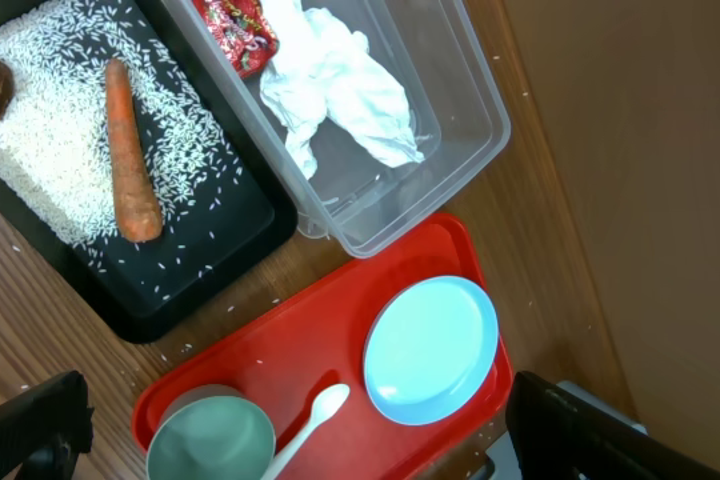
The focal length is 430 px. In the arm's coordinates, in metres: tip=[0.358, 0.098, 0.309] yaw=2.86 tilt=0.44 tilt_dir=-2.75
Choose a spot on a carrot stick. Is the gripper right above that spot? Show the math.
Carrot stick: pixel (138, 220)
Spot straight below the gripper: (179, 215)
Gap right in the image ≈ -0.034 m
Gap up in the image ≈ 0.003 m
Image right, in the arm's axes = (cos(yaw), sin(yaw)) = (cos(2.86), sin(2.86)) = (-0.961, 0.278)
Image up, in the arm's axes = (-sin(yaw), cos(yaw)) = (-0.278, -0.961)
Move = gap right × image right + gap up × image up = -0.034 × (-0.961, 0.278) + 0.003 × (-0.278, -0.961) = (0.032, -0.012) m
Target = tip + move = (0.358, 0.098) + (0.032, -0.012) = (0.390, 0.086) m
Distance to move = √(0.032² + (-0.012)²) = 0.034 m
Lined up (within 0.02 m)? 0.034 ≥ 0.02, so no
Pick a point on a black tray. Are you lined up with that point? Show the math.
Black tray: pixel (254, 224)
Spot straight below the gripper: (179, 215)
Gap right in the image ≈ 0.070 m
Gap up in the image ≈ -0.011 m
Image right, in the arm's axes = (cos(yaw), sin(yaw)) = (cos(2.86), sin(2.86)) = (-0.961, 0.278)
Image up, in the arm's axes = (-sin(yaw), cos(yaw)) = (-0.278, -0.961)
Move = gap right × image right + gap up × image up = 0.070 × (-0.961, 0.278) + (-0.011) × (-0.278, -0.961) = (-0.064, 0.030) m
Target = tip + move = (0.358, 0.098) + (-0.064, 0.030) = (0.294, 0.128) m
Distance to move = √((-0.064)² + 0.030²) = 0.071 m
Lined up (within 0.02 m)? 0.071 ≥ 0.02, so no
